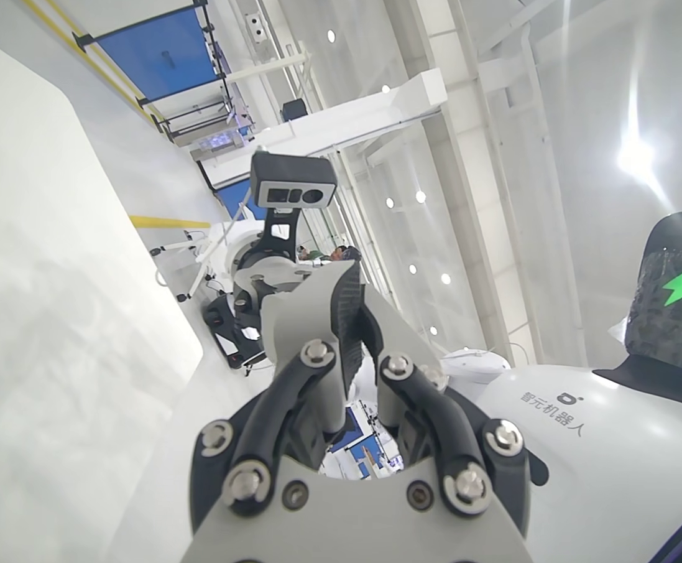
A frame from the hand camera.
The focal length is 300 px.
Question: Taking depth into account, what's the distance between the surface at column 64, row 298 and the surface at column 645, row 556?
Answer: Roughly 63.1 centimetres

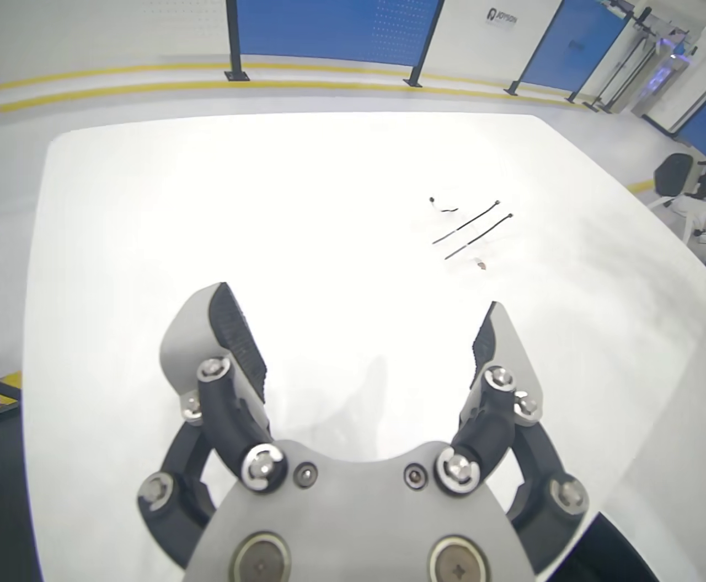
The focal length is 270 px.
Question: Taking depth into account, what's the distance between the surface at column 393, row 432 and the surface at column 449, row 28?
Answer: Roughly 318.4 centimetres

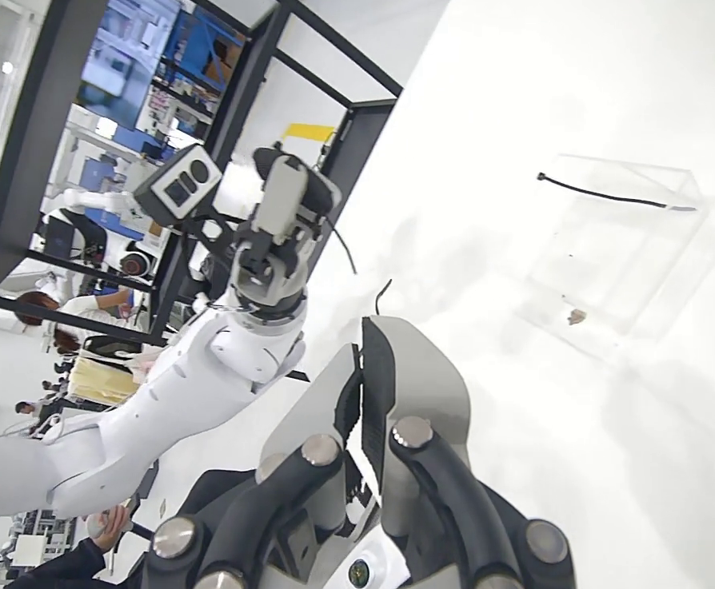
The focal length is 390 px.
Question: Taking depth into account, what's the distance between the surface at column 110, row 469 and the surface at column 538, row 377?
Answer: Roughly 52.6 centimetres

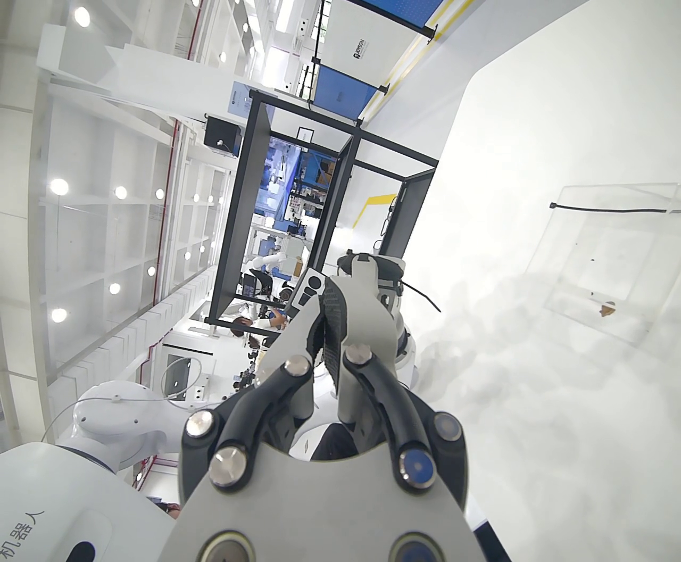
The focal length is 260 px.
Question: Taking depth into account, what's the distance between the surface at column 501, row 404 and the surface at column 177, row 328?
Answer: Roughly 520.2 centimetres

